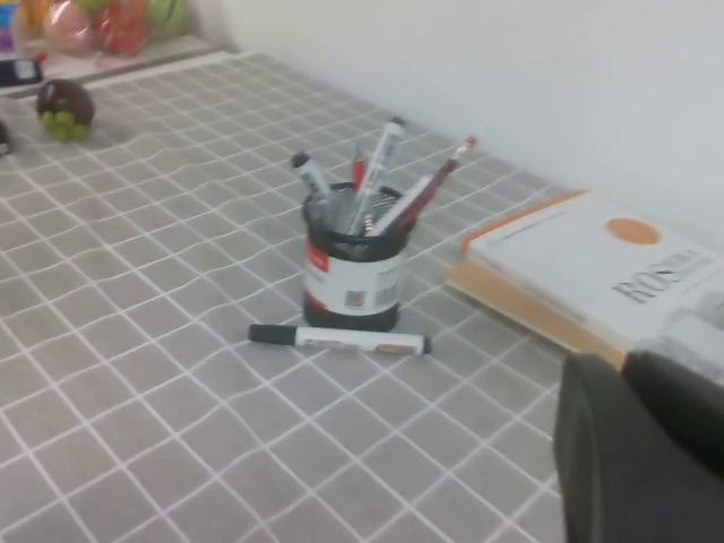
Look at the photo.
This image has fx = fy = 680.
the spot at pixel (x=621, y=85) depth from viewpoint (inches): 28.0
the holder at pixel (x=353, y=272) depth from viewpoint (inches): 19.7
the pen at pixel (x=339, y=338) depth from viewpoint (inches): 20.4
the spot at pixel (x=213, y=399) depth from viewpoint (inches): 18.5
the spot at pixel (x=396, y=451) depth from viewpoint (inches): 17.5
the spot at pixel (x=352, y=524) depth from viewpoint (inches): 15.5
